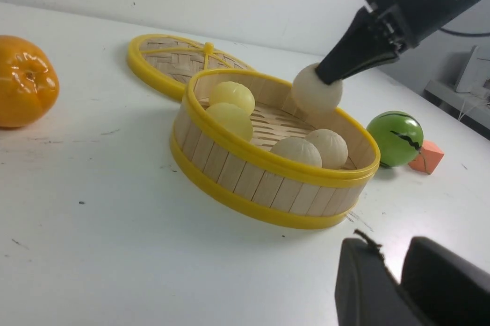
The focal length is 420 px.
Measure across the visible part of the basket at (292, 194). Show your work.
Real size ≈ 19.8 cm
Opposite edges: (181, 104), (358, 196)
Size in pixels = √((358 - 181)² + (196 - 104)²) = 199 px
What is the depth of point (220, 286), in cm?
31.0
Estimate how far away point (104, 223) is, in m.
0.325
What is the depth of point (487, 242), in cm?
50.6
